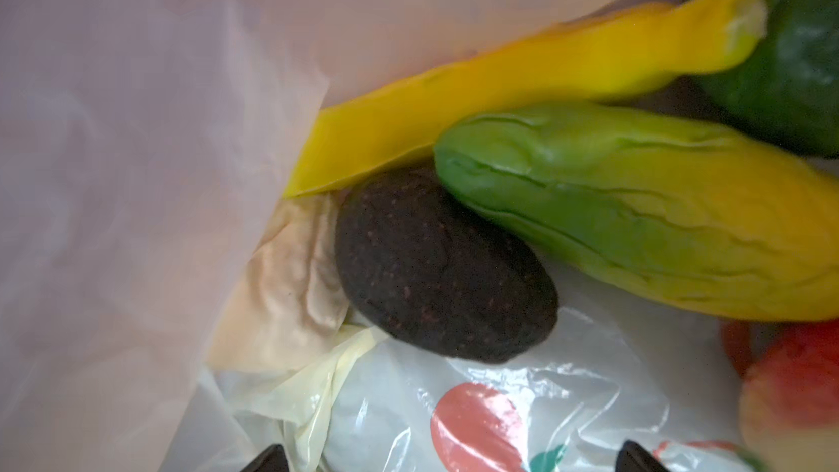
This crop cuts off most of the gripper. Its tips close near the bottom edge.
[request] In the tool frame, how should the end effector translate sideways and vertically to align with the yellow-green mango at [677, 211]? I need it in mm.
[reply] 60 millimeters to the right, 61 millimeters up
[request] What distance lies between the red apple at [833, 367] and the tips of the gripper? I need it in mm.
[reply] 101 millimeters
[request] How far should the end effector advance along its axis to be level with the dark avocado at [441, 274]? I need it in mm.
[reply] 34 millimeters
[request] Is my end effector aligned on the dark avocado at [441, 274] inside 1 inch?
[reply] no
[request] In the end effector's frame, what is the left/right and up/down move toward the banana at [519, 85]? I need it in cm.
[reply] 2.5 centimeters to the right, 8.8 centimeters up
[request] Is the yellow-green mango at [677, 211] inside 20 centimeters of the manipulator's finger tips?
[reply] yes
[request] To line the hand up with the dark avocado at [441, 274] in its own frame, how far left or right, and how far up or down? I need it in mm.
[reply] 1 millimeter to the left, 38 millimeters up
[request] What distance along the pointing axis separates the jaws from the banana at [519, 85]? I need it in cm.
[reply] 6.0 centimeters
